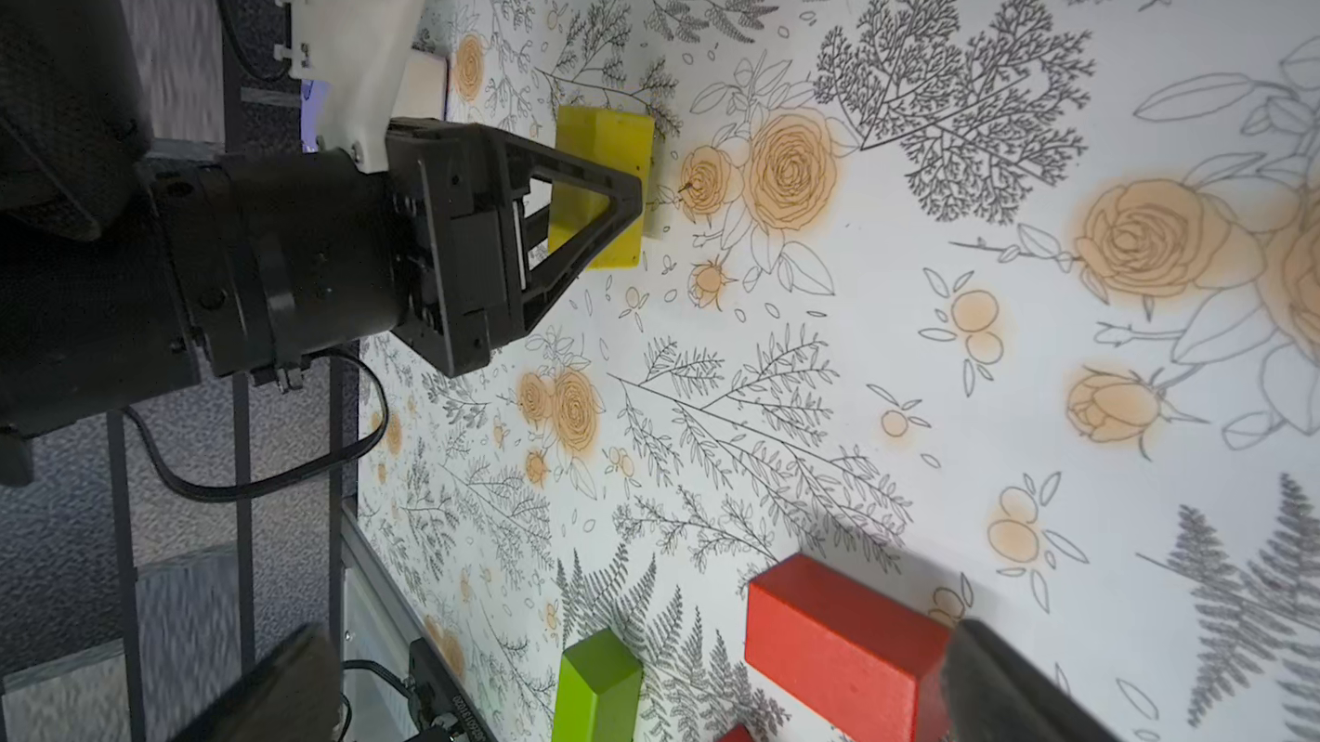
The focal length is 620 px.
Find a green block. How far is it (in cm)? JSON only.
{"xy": [600, 672], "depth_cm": 30.0}
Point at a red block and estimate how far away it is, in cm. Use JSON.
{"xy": [842, 645], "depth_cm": 18.8}
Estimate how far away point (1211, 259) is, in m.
0.14
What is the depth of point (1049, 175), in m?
0.17
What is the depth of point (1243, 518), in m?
0.14
